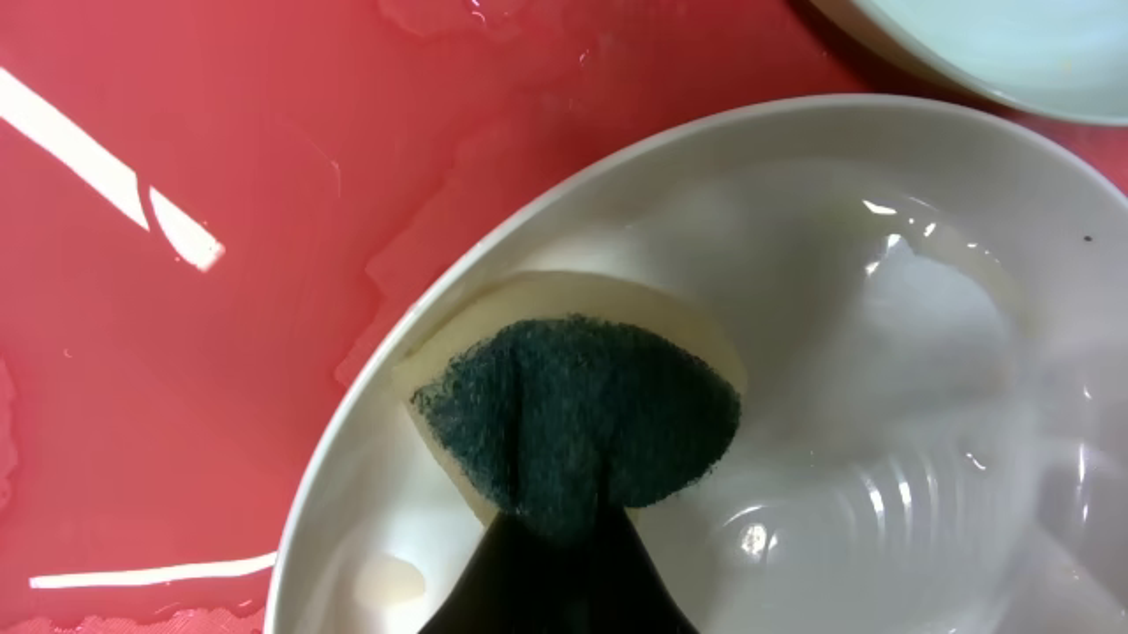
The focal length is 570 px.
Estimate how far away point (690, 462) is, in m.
0.09
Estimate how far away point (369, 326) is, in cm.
9.6
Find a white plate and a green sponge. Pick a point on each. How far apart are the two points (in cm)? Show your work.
White plate: pixel (910, 502), depth ≈ 12.4 cm
Green sponge: pixel (582, 416), depth ≈ 7.6 cm
Offset across the image ≈ 7.8 cm
Depth offset = 12.4 − 7.6 = 4.8 cm
Straight-line distance = √(offset across the image² + depth offset²) = √(7.8² + 4.8²) = 9.2 cm
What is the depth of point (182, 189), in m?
0.09
